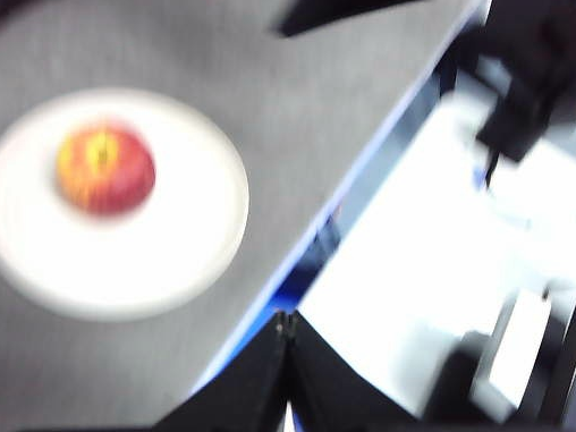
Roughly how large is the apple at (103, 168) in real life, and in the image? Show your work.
Actual span ~ 7.5 cm
Endpoints: (61, 190), (146, 147)
Apparent span = sqrt((146 - 61)**2 + (190 - 147)**2) = 95 px
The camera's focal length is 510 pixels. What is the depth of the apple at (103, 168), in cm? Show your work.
Depth = focal length * actual span / apparent span = 510 * 7.5 / 95 = 40.3 cm
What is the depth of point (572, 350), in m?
0.313
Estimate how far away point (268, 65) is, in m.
0.556
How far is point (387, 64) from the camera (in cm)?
60.2
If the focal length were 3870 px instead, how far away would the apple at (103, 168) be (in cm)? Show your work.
Depth = focal length * actual span / apparent span = 3870 * 7.5 / 95 = 305.5 cm
